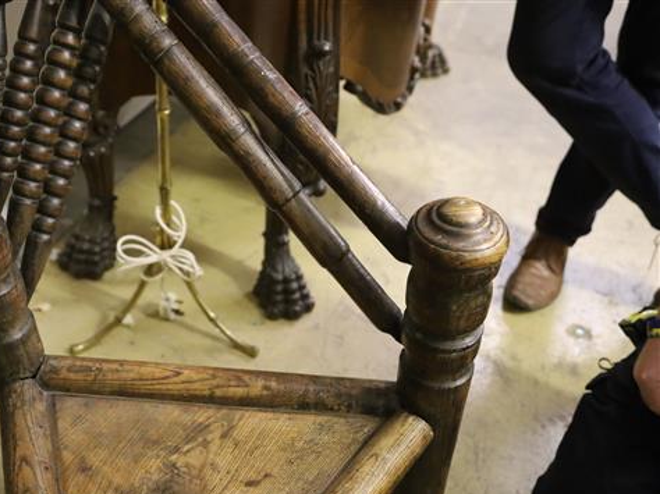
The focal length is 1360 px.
### Figure out whether the white electrical cord at pixel (163, 258) or the surface at (145, 128) is nearer the camera.
A) the surface at (145, 128)
B) the white electrical cord at pixel (163, 258)
B) the white electrical cord at pixel (163, 258)

### How far into the scene is the claw foot at pixel (283, 290), counting from the camera?
A) 4.27 m
B) 1.98 m
C) 2.91 m
B) 1.98 m

### What's the range from the camera to the carved table leg at pixel (100, 206)?
A) 2.02 m
B) 1.11 m
C) 3.69 m
D) 0.61 m
A) 2.02 m

### Which is closest to the camera between the surface at (623, 395) and the surface at (112, 337)?
A) the surface at (623, 395)
B) the surface at (112, 337)
A) the surface at (623, 395)

### is the camera less than 3 m away from the surface at (546, 420)
A) No
B) Yes
B) Yes

### how far is it the claw foot at pixel (283, 290) to the white electrical cord at pixel (163, 258)
A) 0.20 m
B) 0.43 m
A) 0.20 m

### distance the carved table leg at pixel (100, 206) and the surface at (112, 337)
A) 0.10 m
B) 0.29 m
C) 0.20 m
D) 0.14 m
C) 0.20 m

### Not the pixel distance, the real one: how far is the surface at (623, 395) from the surface at (546, 420)?
A) 0.37 m
B) 0.24 m
B) 0.24 m

